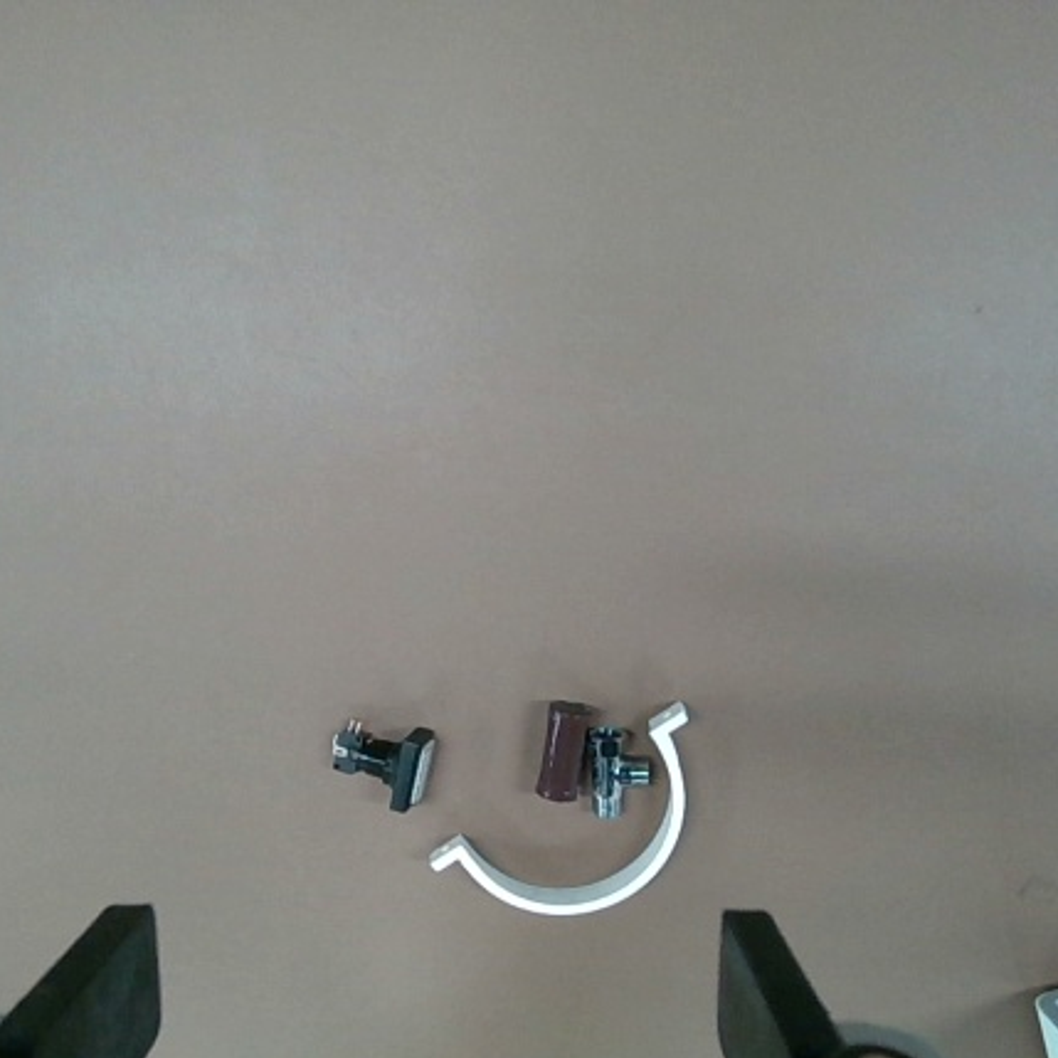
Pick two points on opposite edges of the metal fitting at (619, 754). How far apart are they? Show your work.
True span: about 5.1 cm
Opposite edges: (618, 727), (623, 803)
Apparent span = sqrt((623 - 618)^2 + (803 - 727)^2) = 76 px
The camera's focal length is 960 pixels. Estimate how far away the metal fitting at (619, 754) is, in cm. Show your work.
Distance from the camera = focal length * true span / apparent span = 960 * 5.1 / 76 = 64.4 cm
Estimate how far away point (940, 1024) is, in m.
0.665
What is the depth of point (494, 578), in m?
0.625
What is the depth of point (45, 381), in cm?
61.7
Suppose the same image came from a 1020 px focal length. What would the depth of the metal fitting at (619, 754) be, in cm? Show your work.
Distance from the camera = focal length * true span / apparent span = 1020 * 5.1 / 76 = 68.4 cm
